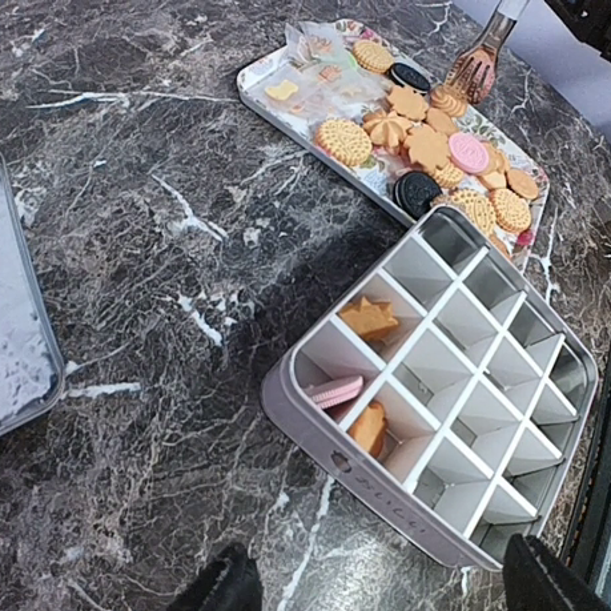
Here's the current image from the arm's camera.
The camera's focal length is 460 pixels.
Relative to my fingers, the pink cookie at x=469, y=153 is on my right.
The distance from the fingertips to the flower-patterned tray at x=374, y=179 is 314 millimeters.
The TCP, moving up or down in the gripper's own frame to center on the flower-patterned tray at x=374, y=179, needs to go 47 millimeters up.
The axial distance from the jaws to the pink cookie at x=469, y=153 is 367 millimeters.
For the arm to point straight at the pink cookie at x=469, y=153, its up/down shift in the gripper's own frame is 67 millimeters up.
